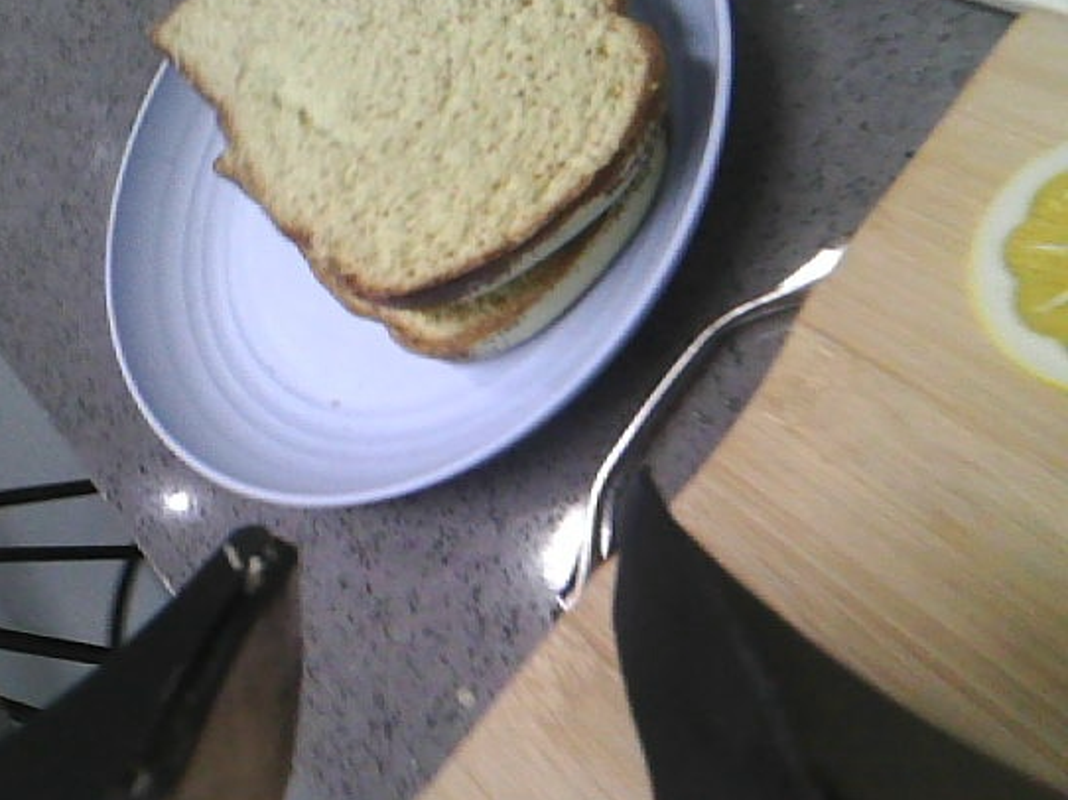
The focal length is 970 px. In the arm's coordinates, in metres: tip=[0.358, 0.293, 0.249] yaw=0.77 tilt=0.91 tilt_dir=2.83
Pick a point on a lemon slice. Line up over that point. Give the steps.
Lemon slice: pixel (1021, 237)
Spot straight below the gripper: (765, 662)
Error right in the picture ~ 0.069 m
Error up in the picture ~ 0.077 m
Picture right, in the arm's axes = (cos(yaw), sin(yaw)) = (cos(0.77), sin(0.77)) = (0.718, 0.696)
Picture up, in the arm's axes = (-sin(yaw), cos(yaw)) = (-0.696, 0.718)
Move = error right * picture right + error up * picture up = 0.069 * (0.718, 0.696) + 0.077 * (-0.696, 0.718) = (-0.004, 0.103) m
New position = tip + move = (0.358, 0.293) + (-0.004, 0.103) = (0.354, 0.396) m
Distance to move = sqrt((-0.004)**2 + 0.103**2) = 0.103 m
Lined up already (within 0.02 m)? 0.103 >= 0.02, so no
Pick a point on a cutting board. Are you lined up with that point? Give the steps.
Cutting board: pixel (881, 495)
Spot straight below the gripper: (765, 662)
Error right in the picture ~ 0.033 m
Error up in the picture ~ 0.030 m
Picture right, in the arm's axes = (cos(yaw), sin(yaw)) = (cos(0.77), sin(0.77)) = (0.718, 0.696)
Picture up, in the arm's axes = (-sin(yaw), cos(yaw)) = (-0.696, 0.718)
Move = error right * picture right + error up * picture up = 0.033 * (0.718, 0.696) + 0.030 * (-0.696, 0.718) = (0.003, 0.045) m
New position = tip + move = (0.358, 0.293) + (0.003, 0.045) = (0.361, 0.338) m
Distance to move = sqrt(0.003**2 + 0.045**2) = 0.045 m
Lined up (within 0.02 m)? 0.045 >= 0.02, so no
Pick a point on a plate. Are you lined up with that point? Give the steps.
Plate: pixel (286, 397)
Spot straight below the gripper: (765, 662)
Error right in the picture ~ -0.143 m
Error up in the picture ~ 0.091 m
Picture right, in the arm's axes = (cos(yaw), sin(yaw)) = (cos(0.77), sin(0.77)) = (0.718, 0.696)
Picture up, in the arm's axes = (-sin(yaw), cos(yaw)) = (-0.696, 0.718)
Move = error right * picture right + error up * picture up = -0.143 * (0.718, 0.696) + 0.091 * (-0.696, 0.718) = (-0.166, -0.034) m
New position = tip + move = (0.358, 0.293) + (-0.166, -0.034) = (0.192, 0.259) m
Distance to move = sqrt((-0.166)**2 + (-0.034)**2) = 0.169 m
Lined up (within 0.02 m)? 0.169 >= 0.02, so no
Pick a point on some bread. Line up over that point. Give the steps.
Bread: pixel (426, 71)
Spot straight below the gripper: (765, 662)
Error right in the picture ~ -0.047 m
Error up in the picture ~ 0.144 m
Picture right, in the arm's axes = (cos(yaw), sin(yaw)) = (cos(0.77), sin(0.77)) = (0.718, 0.696)
Picture up, in the arm's axes = (-sin(yaw), cos(yaw)) = (-0.696, 0.718)
Move = error right * picture right + error up * picture up = -0.047 * (0.718, 0.696) + 0.144 * (-0.696, 0.718) = (-0.134, 0.071) m
New position = tip + move = (0.358, 0.293) + (-0.134, 0.071) = (0.224, 0.364) m
Distance to move = sqrt((-0.134)**2 + 0.071**2) = 0.152 m
Lined up already (within 0.02 m)? 0.152 >= 0.02, so no
